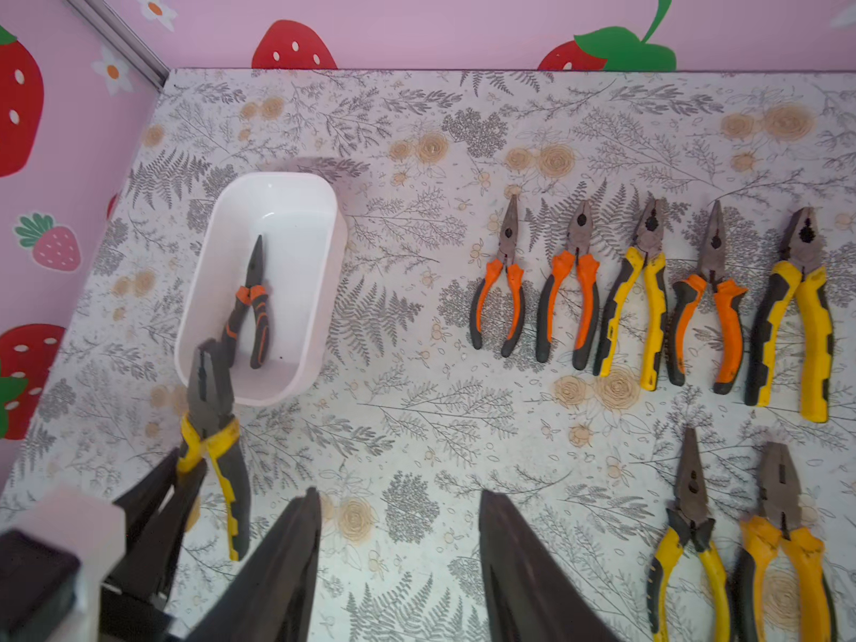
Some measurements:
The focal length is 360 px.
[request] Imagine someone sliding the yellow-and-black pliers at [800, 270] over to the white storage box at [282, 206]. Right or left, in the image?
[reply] left
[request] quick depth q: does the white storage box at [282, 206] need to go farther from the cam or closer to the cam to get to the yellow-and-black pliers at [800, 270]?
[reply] closer
